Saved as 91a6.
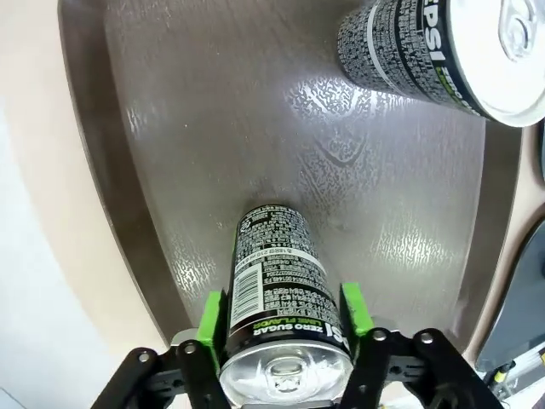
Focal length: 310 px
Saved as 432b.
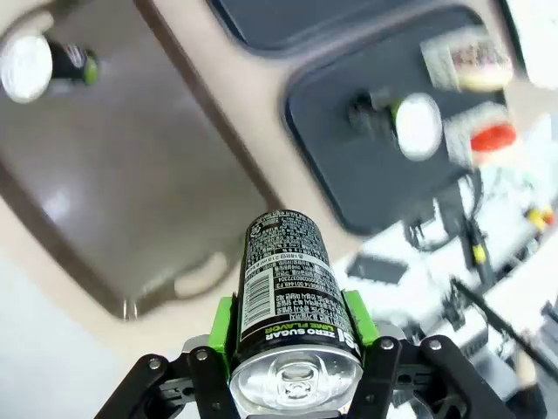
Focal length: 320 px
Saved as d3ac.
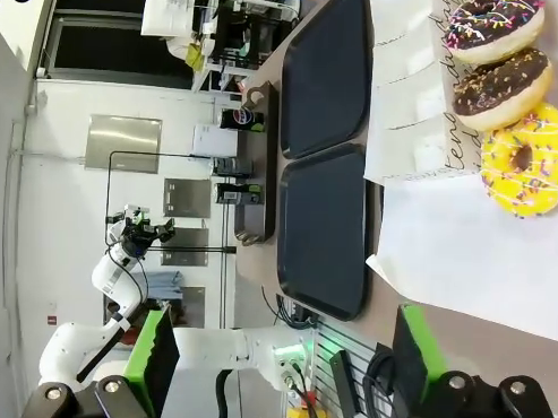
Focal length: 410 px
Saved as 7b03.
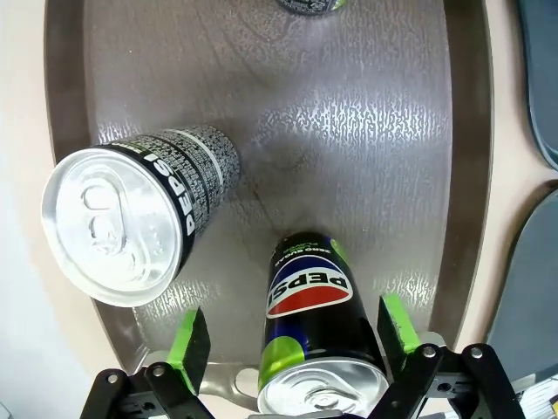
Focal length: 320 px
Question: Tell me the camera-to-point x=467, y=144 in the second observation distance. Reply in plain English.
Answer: Its depth is about 36.2 cm.

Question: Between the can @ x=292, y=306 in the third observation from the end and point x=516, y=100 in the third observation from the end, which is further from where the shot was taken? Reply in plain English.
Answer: My answer is point x=516, y=100 in the third observation from the end.

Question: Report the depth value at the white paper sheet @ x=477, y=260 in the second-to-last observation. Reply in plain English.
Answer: The camera is 34.0 cm from the white paper sheet @ x=477, y=260 in the second-to-last observation.

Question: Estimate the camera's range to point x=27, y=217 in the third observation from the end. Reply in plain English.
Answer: 30.8 cm or so.

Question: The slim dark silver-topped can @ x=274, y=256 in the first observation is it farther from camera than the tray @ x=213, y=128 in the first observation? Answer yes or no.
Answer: no

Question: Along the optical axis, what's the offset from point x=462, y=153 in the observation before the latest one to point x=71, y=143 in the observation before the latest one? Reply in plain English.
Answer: That's about 364.5 cm.

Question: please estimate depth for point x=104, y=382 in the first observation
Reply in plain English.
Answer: Approximately 30.7 cm.

